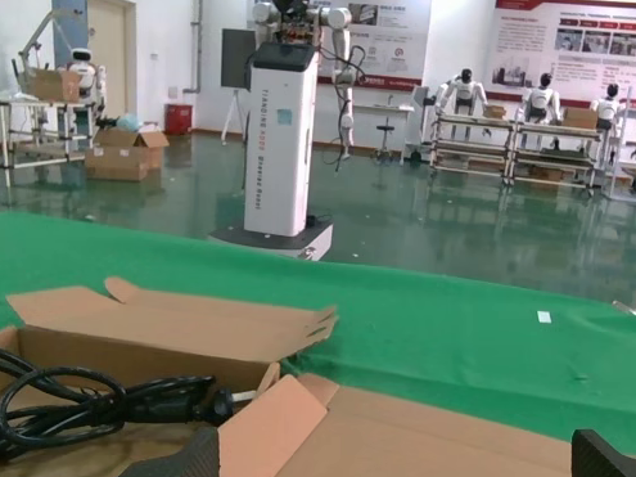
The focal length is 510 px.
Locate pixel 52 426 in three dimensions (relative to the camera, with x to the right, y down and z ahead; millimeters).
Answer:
(-199, 141, 393)

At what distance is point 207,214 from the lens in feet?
13.073

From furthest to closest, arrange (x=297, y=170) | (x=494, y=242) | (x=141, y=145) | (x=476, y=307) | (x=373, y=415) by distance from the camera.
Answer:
(x=141, y=145) > (x=494, y=242) > (x=297, y=170) > (x=476, y=307) > (x=373, y=415)

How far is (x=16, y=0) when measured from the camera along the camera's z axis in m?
5.133

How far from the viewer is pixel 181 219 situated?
12.596ft

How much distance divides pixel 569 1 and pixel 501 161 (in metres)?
2.049

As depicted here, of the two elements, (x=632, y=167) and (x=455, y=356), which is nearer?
(x=455, y=356)

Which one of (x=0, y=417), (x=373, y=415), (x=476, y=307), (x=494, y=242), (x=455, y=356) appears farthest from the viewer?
(x=494, y=242)

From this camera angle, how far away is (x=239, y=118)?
7034 millimetres

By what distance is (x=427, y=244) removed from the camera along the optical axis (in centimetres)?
356.2

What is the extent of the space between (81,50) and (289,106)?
395.6cm

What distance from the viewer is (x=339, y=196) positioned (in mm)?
4685

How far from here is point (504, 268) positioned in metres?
3.191

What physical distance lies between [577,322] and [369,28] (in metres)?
6.332

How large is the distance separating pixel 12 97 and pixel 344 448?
5127 millimetres

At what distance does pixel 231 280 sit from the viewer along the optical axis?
0.758m

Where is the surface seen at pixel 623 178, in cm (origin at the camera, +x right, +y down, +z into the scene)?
(351.3, -69.4, 549.4)

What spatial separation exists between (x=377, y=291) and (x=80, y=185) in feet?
14.642

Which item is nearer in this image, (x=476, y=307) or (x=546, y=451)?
(x=546, y=451)

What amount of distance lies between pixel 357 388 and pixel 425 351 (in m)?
0.118

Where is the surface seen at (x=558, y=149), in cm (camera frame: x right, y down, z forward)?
(278.5, -102.9, 561.5)

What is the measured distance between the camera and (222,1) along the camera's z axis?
686.9cm

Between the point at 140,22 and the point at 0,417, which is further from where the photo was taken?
the point at 140,22
